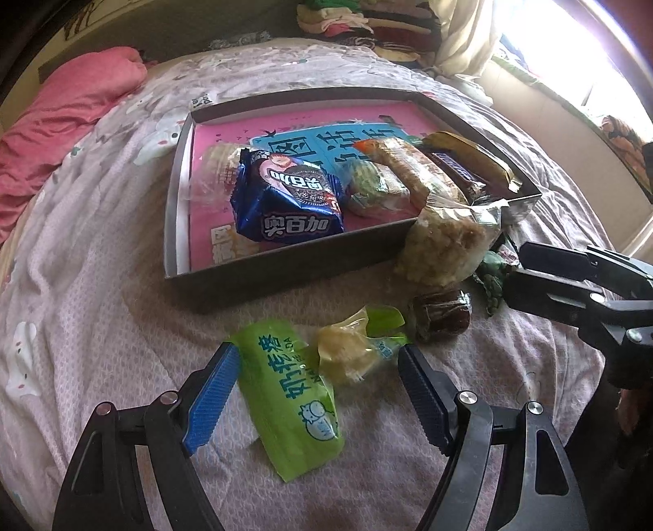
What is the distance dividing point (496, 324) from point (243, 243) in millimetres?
169

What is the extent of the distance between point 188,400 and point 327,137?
238 mm

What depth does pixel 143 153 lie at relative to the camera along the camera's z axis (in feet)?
0.670

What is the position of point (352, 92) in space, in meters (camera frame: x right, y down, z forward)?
(0.038, -0.233, 0.249)

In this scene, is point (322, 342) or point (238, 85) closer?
point (322, 342)

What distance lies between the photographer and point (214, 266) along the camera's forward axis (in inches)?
4.08

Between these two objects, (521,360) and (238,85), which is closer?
(521,360)

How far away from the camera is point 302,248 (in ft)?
0.371

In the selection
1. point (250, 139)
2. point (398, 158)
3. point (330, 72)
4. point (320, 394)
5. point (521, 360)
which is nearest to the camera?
point (320, 394)

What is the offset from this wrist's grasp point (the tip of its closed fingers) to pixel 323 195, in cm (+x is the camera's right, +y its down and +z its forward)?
(0.1, -8.2, 0.6)

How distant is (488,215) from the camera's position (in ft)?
0.352

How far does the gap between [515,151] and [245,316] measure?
0.429 metres

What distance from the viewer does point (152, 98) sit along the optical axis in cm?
34.0

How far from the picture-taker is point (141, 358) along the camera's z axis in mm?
106

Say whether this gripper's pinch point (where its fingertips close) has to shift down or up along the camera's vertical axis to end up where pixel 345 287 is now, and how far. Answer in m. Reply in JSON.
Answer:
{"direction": "up", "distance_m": 0.030}

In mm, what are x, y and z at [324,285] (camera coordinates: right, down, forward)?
(2, 3, 140)

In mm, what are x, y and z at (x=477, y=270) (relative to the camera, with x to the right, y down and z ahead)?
(100, -6, 139)

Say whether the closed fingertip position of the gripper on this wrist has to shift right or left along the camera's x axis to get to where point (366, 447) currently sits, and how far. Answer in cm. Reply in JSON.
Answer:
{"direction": "right", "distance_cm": 2.1}

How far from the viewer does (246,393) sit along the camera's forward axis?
10.3cm

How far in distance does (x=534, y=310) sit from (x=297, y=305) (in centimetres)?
12.1

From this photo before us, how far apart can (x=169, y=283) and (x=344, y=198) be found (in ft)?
0.364

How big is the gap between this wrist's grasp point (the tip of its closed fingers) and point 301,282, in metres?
0.035

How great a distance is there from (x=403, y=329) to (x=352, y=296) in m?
0.034

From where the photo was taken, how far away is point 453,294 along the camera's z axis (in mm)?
125

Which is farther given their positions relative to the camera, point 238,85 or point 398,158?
point 238,85

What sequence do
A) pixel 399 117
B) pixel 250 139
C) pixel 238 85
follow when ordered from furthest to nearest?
pixel 238 85 > pixel 399 117 > pixel 250 139

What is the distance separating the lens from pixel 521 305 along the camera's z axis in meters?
0.091
